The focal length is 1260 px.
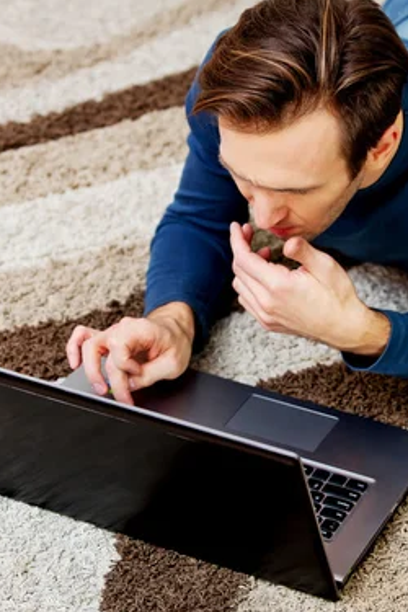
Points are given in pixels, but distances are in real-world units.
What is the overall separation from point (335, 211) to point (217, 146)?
0.64ft

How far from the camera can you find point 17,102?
2069 millimetres

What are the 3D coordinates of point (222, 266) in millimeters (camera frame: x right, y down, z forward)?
(23, -48, 1535)

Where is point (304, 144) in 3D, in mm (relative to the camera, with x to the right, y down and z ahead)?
(96, -154, 1203)

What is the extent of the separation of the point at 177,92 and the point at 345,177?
0.85 meters

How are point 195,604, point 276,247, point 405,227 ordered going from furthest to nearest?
point 276,247, point 405,227, point 195,604

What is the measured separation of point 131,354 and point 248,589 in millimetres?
276

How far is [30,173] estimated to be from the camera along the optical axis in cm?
190

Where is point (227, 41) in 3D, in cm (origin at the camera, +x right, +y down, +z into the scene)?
(2, -26, 124)

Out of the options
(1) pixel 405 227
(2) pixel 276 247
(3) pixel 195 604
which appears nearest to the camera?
(3) pixel 195 604

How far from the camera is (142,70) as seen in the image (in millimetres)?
2129

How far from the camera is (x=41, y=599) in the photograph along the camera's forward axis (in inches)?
49.1

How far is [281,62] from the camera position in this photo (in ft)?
3.88

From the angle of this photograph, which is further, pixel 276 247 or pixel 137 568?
pixel 276 247

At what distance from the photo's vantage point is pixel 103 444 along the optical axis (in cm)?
113

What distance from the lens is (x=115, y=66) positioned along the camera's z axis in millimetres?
2151

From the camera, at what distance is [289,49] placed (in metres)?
1.20

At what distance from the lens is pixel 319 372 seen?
152 centimetres

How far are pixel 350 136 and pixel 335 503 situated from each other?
1.20 ft

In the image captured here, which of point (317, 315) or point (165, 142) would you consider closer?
point (317, 315)

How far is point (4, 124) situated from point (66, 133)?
105 mm

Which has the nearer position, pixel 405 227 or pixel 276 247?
pixel 405 227

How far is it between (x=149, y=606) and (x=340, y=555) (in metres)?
0.19
